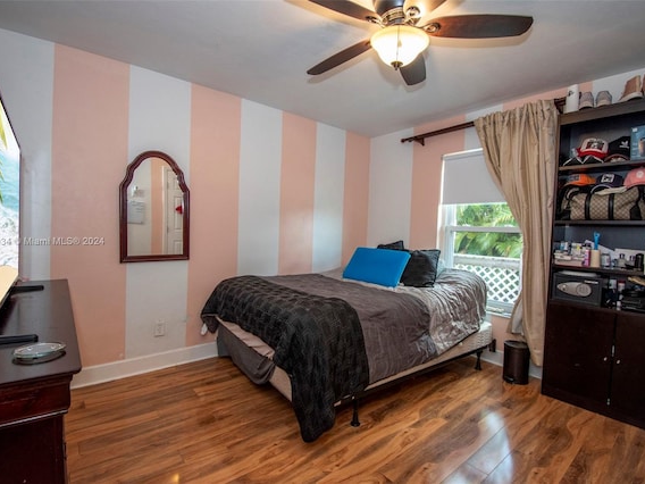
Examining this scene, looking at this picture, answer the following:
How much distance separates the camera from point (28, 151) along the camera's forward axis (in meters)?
2.27

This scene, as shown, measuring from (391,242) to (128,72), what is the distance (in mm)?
3072

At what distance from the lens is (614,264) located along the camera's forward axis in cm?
239

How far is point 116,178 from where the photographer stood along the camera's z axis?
259 centimetres

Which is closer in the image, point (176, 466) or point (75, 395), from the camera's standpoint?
point (176, 466)

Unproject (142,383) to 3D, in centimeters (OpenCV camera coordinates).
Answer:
(-138, 108, 256)

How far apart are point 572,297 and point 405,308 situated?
4.07 feet

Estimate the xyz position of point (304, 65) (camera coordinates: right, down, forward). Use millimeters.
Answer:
(-132, -1330, 2513)

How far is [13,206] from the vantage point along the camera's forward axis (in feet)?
5.00

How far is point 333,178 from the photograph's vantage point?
3.99 meters

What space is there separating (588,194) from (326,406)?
2.34m

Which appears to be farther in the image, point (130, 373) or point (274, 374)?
point (130, 373)

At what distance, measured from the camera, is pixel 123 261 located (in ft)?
8.61

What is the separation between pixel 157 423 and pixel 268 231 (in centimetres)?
190

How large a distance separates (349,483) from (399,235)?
9.15 ft

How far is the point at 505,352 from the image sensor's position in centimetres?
281

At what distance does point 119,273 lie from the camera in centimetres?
263

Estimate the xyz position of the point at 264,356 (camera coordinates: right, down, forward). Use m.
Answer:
(-0.39, 0.77, 2.26)

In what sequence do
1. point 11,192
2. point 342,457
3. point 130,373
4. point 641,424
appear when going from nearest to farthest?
point 11,192, point 342,457, point 641,424, point 130,373

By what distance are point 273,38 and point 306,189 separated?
1729 mm

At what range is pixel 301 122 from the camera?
143 inches

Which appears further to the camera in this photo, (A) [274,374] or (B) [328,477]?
(A) [274,374]

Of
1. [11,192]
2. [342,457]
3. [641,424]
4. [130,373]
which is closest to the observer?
[11,192]
